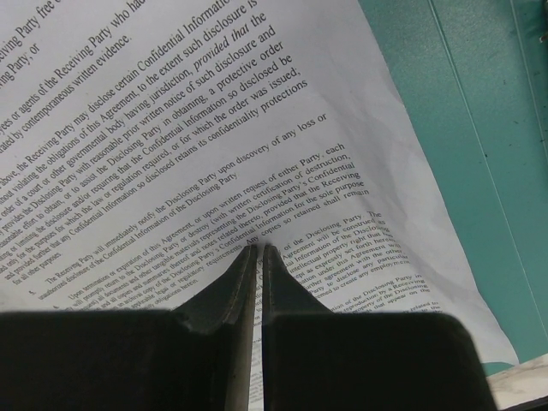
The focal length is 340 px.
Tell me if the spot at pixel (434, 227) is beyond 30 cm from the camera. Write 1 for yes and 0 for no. 0
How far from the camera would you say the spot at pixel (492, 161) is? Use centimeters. 12.9 cm
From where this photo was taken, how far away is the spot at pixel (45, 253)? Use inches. 5.8 in
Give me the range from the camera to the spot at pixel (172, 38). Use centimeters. 10.0 cm
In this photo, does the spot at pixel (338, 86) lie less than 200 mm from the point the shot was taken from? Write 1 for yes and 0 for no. 1
